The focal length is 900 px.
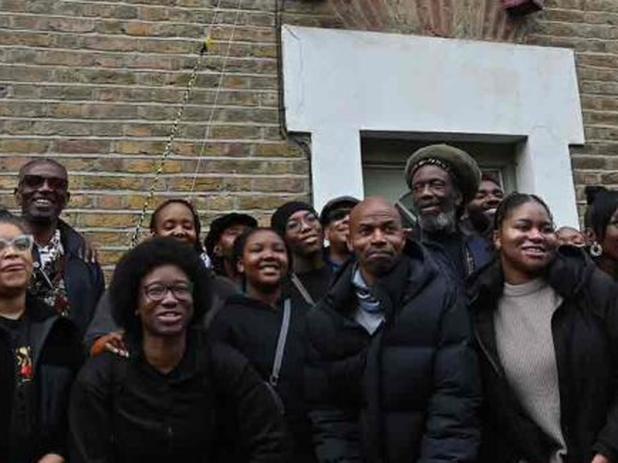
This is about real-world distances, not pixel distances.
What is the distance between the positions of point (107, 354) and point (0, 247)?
1.63ft

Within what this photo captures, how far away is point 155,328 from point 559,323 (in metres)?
1.31

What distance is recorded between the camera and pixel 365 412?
290 cm

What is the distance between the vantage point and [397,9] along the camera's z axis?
569 cm

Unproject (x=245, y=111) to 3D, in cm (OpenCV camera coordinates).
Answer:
(-38, -71, 529)

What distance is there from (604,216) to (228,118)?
7.84 feet

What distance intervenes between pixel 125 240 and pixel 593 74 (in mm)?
3264

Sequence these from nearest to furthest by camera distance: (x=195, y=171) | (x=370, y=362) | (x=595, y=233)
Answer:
(x=370, y=362) → (x=595, y=233) → (x=195, y=171)

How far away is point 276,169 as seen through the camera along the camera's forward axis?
17.3 ft

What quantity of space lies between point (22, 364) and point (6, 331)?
0.11 meters

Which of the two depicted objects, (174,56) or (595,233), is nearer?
(595,233)

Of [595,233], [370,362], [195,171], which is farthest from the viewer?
[195,171]

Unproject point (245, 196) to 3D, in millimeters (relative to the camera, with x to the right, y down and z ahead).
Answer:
(-372, -203, 5188)

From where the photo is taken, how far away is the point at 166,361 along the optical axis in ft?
9.47

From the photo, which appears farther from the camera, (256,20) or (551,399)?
(256,20)

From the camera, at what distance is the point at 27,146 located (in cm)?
487

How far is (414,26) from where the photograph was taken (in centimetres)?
570

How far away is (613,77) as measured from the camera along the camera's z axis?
6.01 metres

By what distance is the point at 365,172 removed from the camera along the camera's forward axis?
573 centimetres

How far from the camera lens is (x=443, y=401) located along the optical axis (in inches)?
112

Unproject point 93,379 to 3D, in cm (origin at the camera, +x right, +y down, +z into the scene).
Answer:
(-67, 46, 280)

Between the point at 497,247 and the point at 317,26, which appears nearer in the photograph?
the point at 497,247

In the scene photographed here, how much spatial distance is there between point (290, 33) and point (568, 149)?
6.37 ft
